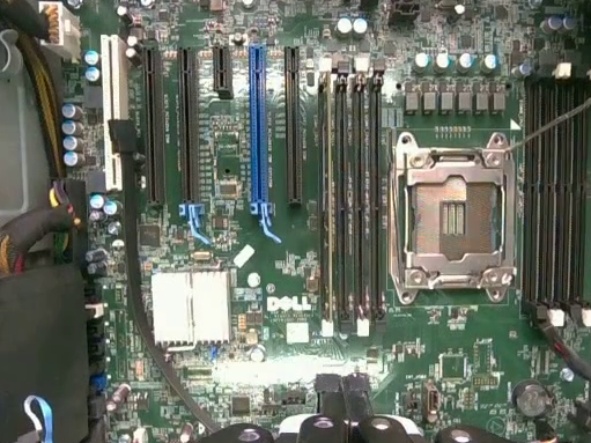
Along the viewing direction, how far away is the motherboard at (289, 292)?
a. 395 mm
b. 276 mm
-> b
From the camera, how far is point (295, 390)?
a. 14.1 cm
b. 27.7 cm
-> b
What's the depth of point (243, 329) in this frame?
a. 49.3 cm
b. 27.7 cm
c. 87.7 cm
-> b
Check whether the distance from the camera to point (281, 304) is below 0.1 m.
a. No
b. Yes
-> a
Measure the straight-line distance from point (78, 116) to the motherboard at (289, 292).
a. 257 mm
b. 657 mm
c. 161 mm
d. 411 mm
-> c
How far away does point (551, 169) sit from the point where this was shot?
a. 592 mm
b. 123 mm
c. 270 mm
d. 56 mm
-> c
